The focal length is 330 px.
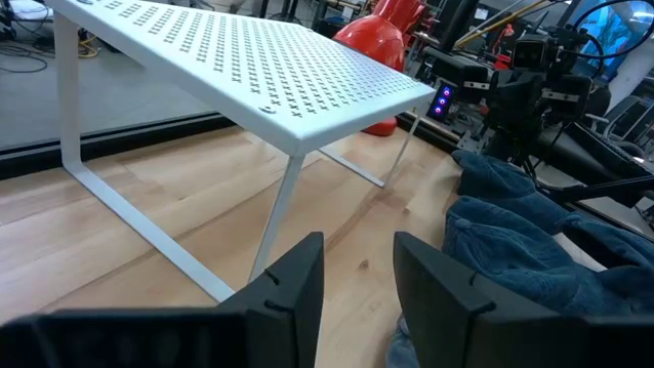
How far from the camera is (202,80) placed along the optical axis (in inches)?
7.25

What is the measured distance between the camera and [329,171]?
0.47 metres

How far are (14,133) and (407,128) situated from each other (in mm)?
1736

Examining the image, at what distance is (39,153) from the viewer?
11.55 inches

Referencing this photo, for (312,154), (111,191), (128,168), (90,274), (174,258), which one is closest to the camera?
(90,274)

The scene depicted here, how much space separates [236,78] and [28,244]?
7.66 inches

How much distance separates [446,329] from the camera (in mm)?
68

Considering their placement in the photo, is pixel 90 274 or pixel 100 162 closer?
pixel 90 274

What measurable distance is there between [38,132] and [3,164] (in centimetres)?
166.1

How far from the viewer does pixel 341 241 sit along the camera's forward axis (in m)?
0.35

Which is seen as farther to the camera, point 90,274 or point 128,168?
point 128,168

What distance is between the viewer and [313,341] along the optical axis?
3.33 inches

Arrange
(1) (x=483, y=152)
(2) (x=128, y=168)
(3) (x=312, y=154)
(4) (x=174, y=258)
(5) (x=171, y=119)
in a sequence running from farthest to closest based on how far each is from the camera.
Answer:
(1) (x=483, y=152), (3) (x=312, y=154), (5) (x=171, y=119), (2) (x=128, y=168), (4) (x=174, y=258)

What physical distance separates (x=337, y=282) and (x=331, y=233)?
69 millimetres

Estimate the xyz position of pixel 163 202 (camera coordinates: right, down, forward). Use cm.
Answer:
(-15.5, 1.8, 31.4)

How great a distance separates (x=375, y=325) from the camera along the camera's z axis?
0.892 feet

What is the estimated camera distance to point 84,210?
0.28 meters

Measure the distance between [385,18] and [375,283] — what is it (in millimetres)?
420

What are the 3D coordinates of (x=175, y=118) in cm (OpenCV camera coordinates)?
(-19.2, -8.3, 42.2)

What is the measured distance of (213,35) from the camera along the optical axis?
10.45 inches

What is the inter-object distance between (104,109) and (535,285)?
2268mm

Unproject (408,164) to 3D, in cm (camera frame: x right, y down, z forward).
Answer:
(14.3, -3.4, 58.0)

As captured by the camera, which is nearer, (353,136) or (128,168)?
(128,168)
